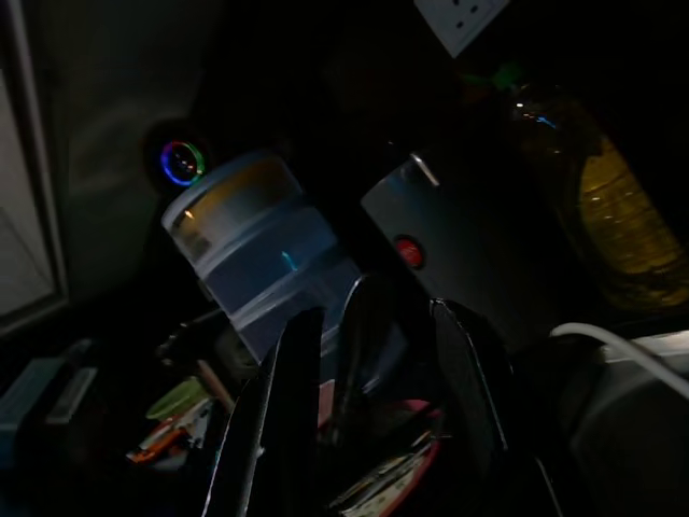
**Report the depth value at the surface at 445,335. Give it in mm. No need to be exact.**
99 mm

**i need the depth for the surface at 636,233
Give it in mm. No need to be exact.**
386 mm

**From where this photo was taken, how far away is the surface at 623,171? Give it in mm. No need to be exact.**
370 mm

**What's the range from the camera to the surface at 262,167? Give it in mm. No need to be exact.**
677 mm

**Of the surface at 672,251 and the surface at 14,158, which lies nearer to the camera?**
the surface at 672,251

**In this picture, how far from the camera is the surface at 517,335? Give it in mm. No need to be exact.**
451 mm

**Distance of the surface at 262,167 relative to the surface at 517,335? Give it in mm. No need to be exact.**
443 mm

